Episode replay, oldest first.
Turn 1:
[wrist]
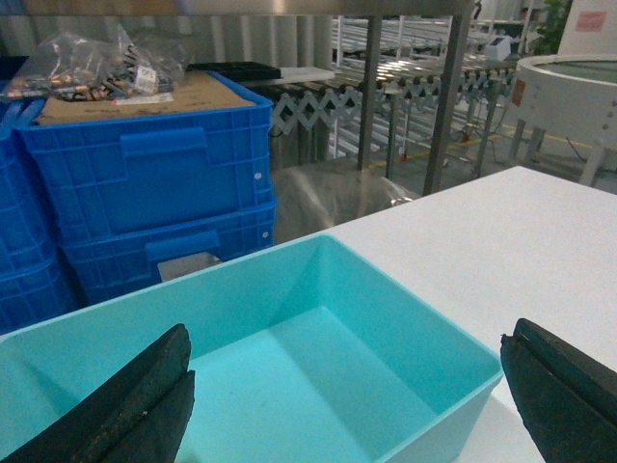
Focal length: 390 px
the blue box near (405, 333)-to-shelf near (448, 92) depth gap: 792 mm
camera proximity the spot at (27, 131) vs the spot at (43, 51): The spot at (27, 131)
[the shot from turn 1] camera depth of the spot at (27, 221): 457 mm
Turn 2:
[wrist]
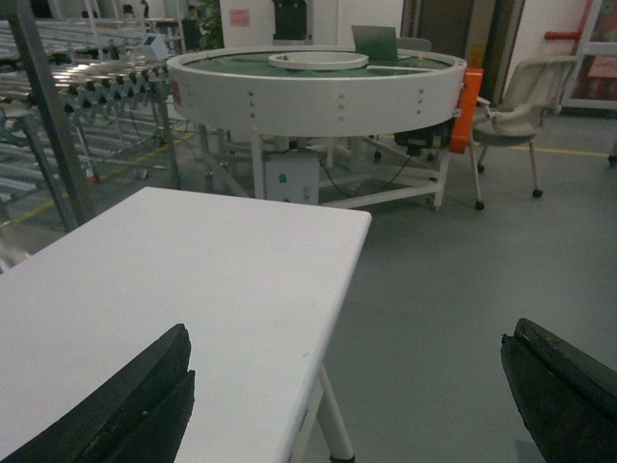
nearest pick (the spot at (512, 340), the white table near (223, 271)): The spot at (512, 340)
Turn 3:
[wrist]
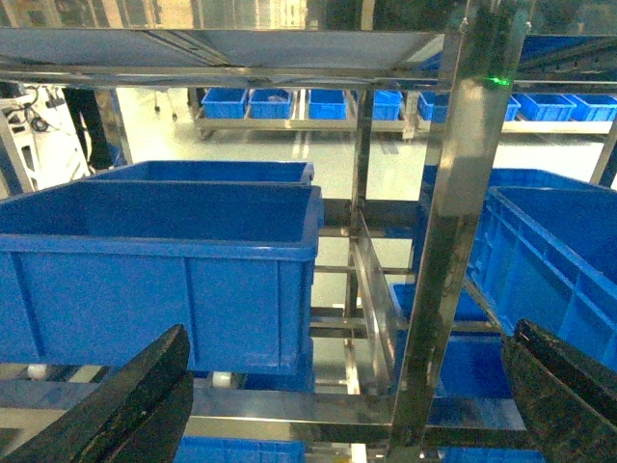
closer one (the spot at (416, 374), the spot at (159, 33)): The spot at (159, 33)
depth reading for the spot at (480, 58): 228 mm
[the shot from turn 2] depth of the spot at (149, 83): 2236 mm
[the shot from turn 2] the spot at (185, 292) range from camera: 526 mm
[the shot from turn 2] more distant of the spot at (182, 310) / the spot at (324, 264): The spot at (324, 264)
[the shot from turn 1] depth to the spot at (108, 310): 333 mm
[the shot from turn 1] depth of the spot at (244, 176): 591 mm
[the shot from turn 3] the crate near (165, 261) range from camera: 414 mm
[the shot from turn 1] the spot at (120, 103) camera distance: 623 mm
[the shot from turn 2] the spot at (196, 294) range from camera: 521 mm
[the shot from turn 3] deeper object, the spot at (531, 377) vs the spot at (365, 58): The spot at (365, 58)
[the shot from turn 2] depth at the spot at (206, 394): 382 mm
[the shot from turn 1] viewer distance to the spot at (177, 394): 92 mm
